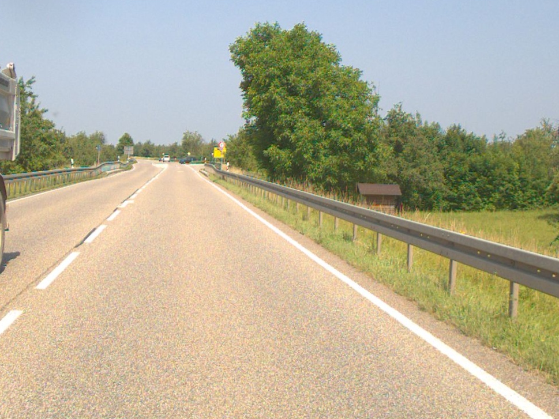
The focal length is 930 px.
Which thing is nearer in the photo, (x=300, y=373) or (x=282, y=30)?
(x=300, y=373)

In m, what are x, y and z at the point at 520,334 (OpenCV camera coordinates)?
(2.03, 1.00, 8.17)

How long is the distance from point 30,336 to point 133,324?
41.3 inches

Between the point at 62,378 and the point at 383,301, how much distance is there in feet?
15.7

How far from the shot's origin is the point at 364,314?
948 centimetres

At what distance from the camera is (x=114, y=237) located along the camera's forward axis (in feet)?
57.5

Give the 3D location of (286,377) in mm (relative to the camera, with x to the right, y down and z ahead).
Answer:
(47, 1126, 6638)

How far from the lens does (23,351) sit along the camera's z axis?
7143 mm

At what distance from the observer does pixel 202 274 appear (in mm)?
12209

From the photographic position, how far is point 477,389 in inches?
254

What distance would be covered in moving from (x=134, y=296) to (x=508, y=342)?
4.12 metres

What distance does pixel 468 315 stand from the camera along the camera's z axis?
29.6 ft

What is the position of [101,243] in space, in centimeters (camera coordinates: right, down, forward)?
(-312, 57, 1616)

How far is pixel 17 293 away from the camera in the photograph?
33.1 ft

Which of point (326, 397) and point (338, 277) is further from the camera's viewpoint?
point (338, 277)

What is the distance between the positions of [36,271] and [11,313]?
3228 millimetres

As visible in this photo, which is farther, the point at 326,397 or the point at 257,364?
the point at 257,364

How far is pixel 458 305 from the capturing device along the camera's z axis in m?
9.51

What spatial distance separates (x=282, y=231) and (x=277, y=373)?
12.7 meters

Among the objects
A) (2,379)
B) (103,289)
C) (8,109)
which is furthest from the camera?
(8,109)

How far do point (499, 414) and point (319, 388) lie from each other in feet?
3.86

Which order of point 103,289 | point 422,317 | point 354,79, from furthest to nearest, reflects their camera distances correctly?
point 354,79 > point 103,289 > point 422,317

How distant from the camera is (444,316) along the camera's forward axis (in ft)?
31.0
